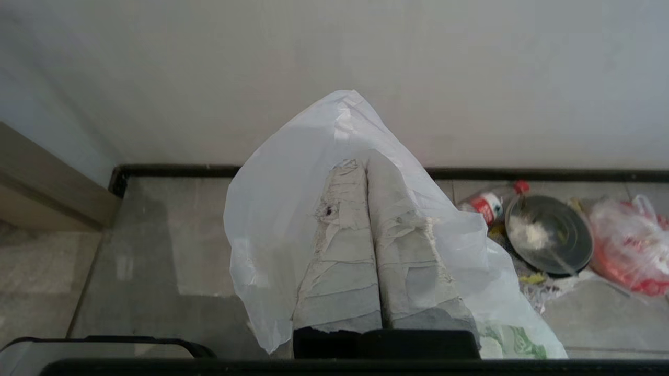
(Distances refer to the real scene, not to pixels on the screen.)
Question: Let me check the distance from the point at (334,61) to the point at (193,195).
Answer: 20.2 in.

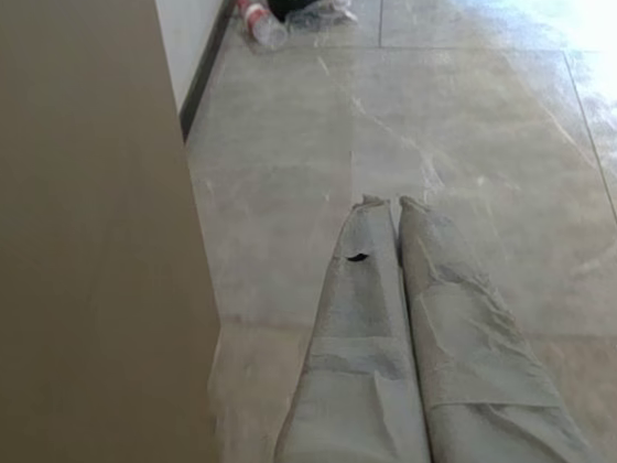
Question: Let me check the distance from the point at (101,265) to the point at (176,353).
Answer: 8.2 in.

